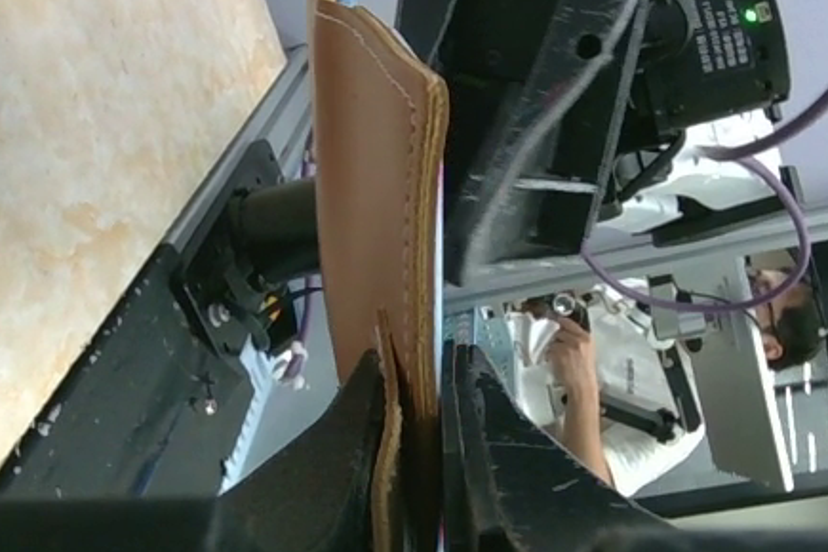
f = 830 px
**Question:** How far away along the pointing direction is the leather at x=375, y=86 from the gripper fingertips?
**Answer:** Around 13 millimeters.

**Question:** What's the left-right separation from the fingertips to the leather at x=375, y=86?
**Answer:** Left: 7 millimeters.

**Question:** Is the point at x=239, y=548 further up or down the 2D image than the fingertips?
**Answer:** Down.

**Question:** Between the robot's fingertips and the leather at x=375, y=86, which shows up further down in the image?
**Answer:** The robot's fingertips.

